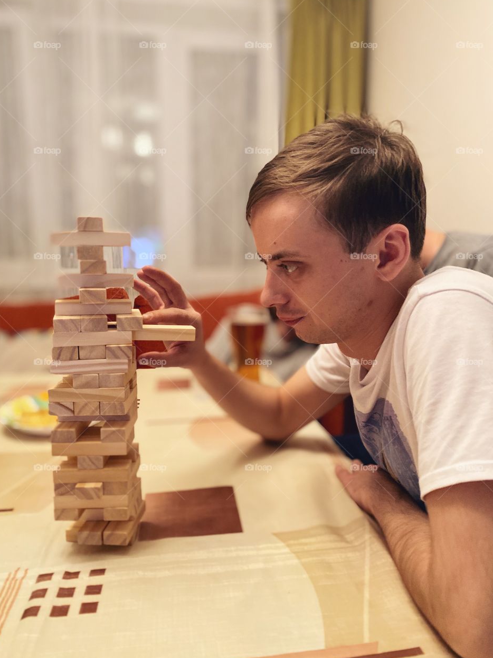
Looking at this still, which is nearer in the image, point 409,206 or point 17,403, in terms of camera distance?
point 409,206

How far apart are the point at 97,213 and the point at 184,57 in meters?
0.91

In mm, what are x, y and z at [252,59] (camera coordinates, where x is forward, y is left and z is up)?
(2268, -27, 1300)

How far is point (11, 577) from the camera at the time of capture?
575mm

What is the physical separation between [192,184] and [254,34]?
32.2 inches

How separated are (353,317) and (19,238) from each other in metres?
2.34

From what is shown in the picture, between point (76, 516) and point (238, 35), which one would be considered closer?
point (76, 516)

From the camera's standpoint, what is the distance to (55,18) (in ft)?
7.83

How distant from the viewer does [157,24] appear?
90.9 inches

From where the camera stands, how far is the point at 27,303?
2115 mm

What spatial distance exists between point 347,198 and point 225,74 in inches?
85.1

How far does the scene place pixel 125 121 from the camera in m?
2.59

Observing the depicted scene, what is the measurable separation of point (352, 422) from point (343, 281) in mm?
607

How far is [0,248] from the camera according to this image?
244cm

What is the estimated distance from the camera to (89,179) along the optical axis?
251 centimetres

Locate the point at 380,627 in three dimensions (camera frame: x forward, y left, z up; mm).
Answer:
(496, -142, -317)

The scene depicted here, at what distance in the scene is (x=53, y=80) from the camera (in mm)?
2433

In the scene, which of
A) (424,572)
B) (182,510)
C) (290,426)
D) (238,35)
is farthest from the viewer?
(238,35)

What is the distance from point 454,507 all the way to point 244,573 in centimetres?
27

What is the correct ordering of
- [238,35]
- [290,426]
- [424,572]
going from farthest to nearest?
1. [238,35]
2. [290,426]
3. [424,572]

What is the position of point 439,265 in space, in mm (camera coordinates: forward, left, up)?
(1021, -421, 139)

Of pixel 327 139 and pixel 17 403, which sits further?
pixel 17 403

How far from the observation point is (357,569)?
1.93ft
